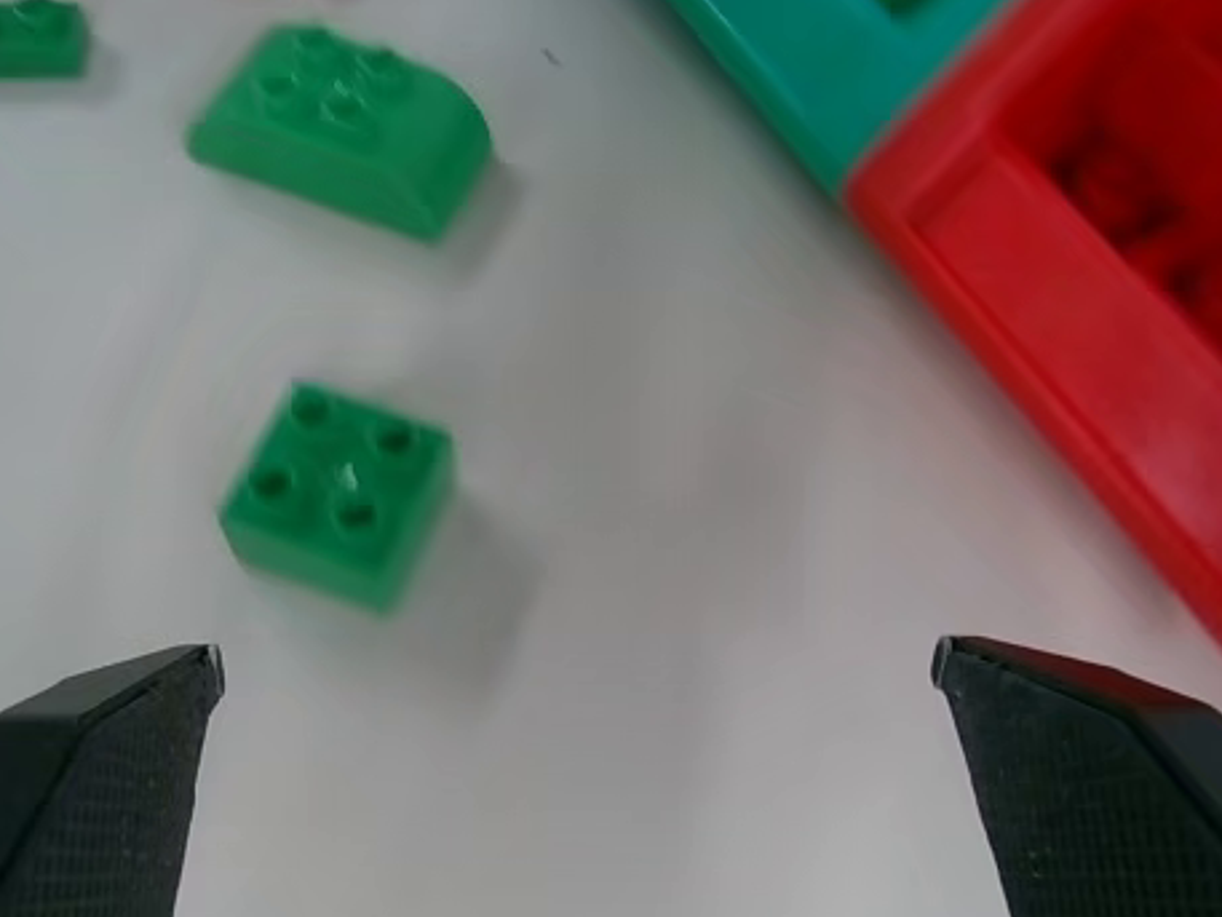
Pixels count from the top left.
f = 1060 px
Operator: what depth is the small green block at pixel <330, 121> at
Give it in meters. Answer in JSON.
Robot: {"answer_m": 0.22}
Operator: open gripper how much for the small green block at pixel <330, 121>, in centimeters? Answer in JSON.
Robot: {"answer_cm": 3}
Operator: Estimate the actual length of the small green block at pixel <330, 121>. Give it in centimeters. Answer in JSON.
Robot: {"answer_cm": 6}
